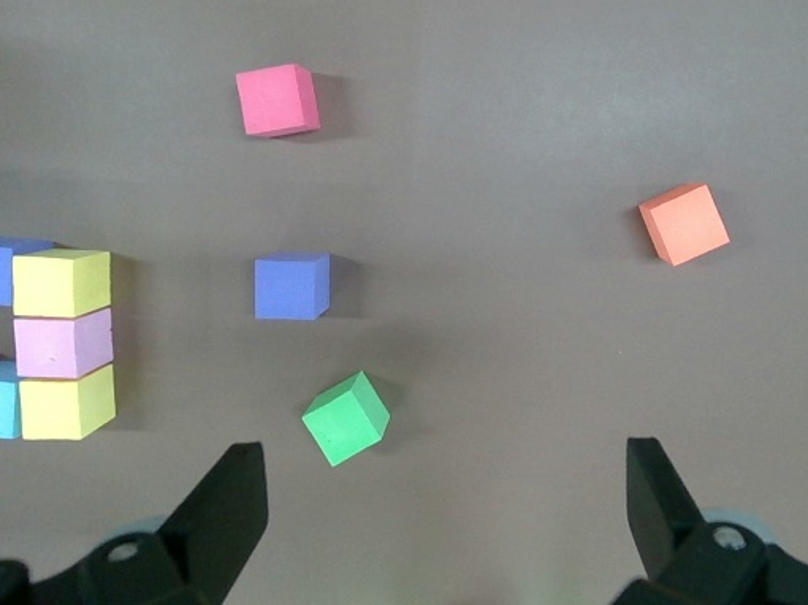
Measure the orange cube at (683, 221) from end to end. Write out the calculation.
Actual size ≈ 6.9 cm
Opposite edges: (670, 190), (698, 256)
Size in pixels = √((698 - 670)² + (256 - 190)²) = 72 px
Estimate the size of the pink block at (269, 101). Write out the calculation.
Actual size ≈ 7.1 cm
Opposite edges: (240, 107), (314, 94)
Size in pixels = √((314 - 240)² + (107 - 94)²) = 75 px
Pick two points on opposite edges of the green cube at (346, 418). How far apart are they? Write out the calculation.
Actual size ≈ 7.7 cm
Opposite edges: (315, 438), (380, 399)
Size in pixels = √((380 - 315)² + (438 - 399)²) = 76 px
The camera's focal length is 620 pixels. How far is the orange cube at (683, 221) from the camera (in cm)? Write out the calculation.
Depth = focal length · actual size / size in pixels = 620 · 6.9 / 72 = 59.4 cm
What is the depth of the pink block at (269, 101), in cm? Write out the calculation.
Depth = focal length · actual size / size in pixels = 620 · 7.1 / 75 = 58.7 cm
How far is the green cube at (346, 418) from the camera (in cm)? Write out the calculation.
Depth = focal length · actual size / size in pixels = 620 · 7.7 / 76 = 62.8 cm
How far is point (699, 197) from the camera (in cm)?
59.1
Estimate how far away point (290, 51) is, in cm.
64.2
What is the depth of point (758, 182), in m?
0.649
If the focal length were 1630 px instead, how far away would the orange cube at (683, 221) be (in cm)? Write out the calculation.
Depth = focal length · actual size / size in pixels = 1630 · 6.9 / 72 = 156.2 cm
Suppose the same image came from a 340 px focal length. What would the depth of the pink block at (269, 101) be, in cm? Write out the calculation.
Depth = focal length · actual size / size in pixels = 340 · 7.1 / 75 = 32.2 cm
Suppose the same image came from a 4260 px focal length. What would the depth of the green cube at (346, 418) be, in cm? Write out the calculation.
Depth = focal length · actual size / size in pixels = 4260 · 7.7 / 76 = 431.6 cm
